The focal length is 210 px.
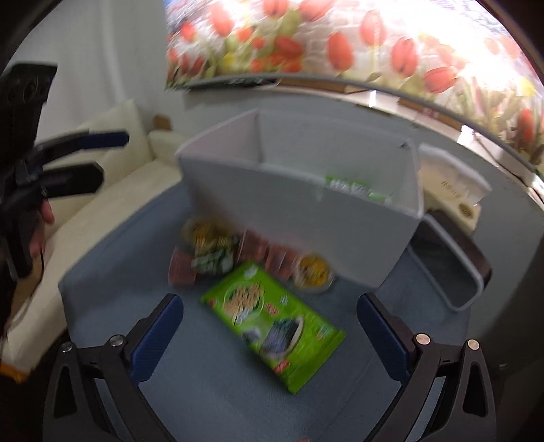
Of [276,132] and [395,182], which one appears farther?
[276,132]

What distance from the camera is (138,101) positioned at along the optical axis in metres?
0.965

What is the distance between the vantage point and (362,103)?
38.0 centimetres

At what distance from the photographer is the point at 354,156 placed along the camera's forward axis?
0.319m

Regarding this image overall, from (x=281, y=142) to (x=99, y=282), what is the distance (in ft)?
1.338

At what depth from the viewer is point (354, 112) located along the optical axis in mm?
399

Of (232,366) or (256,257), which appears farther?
(256,257)

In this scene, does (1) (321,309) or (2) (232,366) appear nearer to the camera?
(2) (232,366)

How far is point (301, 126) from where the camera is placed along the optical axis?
33.5 centimetres

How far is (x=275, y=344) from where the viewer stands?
0.177m

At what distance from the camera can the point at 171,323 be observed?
0.089 meters

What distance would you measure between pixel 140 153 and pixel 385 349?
4.692ft

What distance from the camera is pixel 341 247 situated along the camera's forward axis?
205mm

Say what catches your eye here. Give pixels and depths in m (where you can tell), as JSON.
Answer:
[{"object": "small green packet", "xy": [212, 260], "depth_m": 0.239}, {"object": "cream sofa", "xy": [112, 177], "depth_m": 0.954}, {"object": "large green snack bag", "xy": [272, 320], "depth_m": 0.194}, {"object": "white-rimmed dark tray", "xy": [448, 269]}, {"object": "white open box", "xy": [340, 235], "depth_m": 0.195}]

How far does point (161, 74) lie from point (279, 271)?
1199mm

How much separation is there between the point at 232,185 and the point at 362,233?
146 mm

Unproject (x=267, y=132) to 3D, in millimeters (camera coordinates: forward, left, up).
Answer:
(376, 2, 202)

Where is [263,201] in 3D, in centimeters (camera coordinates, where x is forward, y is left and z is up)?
(21.8, 0.5, 3.5)
